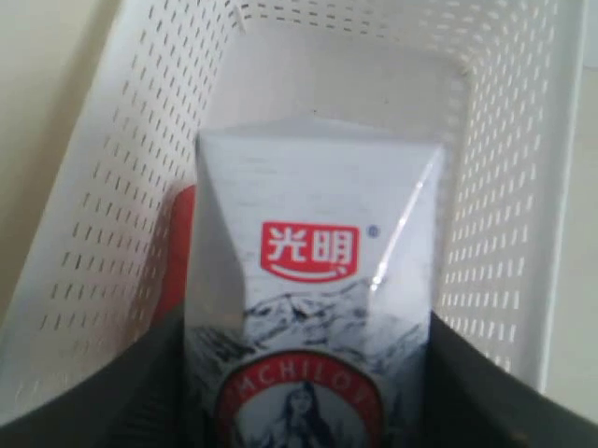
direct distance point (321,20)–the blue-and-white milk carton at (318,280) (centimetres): 18.6
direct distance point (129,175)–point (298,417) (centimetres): 12.0
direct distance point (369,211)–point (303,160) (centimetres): 1.5
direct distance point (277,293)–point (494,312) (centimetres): 10.3
